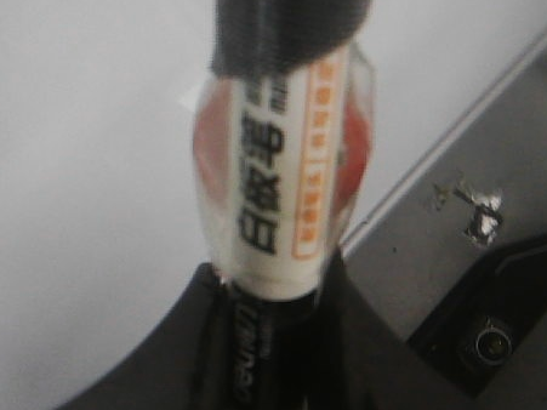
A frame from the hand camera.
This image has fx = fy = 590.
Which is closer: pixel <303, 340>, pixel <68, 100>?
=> pixel <303, 340>
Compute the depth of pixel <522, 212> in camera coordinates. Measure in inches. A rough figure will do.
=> 44 inches
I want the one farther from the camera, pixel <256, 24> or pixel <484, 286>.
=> pixel <484, 286>
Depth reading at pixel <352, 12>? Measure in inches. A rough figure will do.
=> 3 inches
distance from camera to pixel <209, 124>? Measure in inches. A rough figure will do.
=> 4 inches
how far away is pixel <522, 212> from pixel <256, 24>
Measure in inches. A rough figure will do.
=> 44 inches
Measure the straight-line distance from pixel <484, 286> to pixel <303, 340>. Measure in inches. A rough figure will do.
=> 38 inches
